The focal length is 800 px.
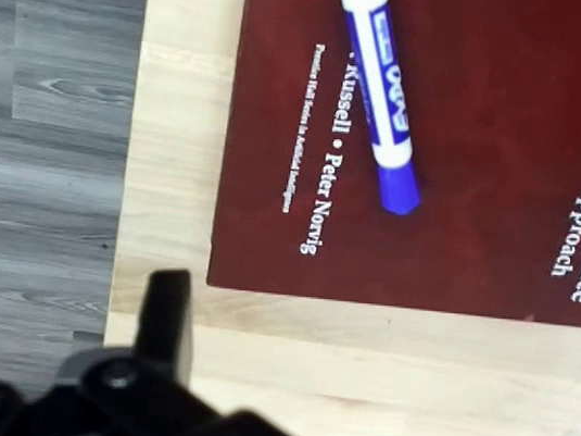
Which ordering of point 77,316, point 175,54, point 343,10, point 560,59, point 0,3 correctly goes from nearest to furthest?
point 343,10
point 560,59
point 175,54
point 0,3
point 77,316

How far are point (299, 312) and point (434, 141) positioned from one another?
14.9 centimetres

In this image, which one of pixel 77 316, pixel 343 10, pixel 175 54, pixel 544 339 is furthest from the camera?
pixel 77 316

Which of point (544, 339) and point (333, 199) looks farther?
point (544, 339)

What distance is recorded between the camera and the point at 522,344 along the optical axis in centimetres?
49.2

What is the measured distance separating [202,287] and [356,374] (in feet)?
0.382

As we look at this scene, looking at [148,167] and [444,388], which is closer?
[148,167]

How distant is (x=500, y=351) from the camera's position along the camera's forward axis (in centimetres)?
49.4

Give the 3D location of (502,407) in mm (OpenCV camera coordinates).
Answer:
(136, 122, 520)

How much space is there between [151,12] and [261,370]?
232 millimetres

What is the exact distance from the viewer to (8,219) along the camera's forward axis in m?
1.443

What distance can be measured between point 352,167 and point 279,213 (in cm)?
4.3

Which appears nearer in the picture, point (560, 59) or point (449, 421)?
point (560, 59)

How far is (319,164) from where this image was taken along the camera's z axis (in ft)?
1.235

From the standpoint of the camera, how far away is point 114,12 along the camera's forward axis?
4.085ft

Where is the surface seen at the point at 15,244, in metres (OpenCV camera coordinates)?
(-0.516, 0.049, 1.473)

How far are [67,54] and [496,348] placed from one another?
987 millimetres

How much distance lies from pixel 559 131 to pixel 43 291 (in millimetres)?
1324

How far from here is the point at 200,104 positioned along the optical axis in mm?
398

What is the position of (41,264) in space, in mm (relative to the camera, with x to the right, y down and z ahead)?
(-476, 89, 1502)

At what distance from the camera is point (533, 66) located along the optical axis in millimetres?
354

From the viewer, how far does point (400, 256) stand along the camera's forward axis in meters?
0.407

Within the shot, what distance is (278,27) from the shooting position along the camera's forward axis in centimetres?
34.0
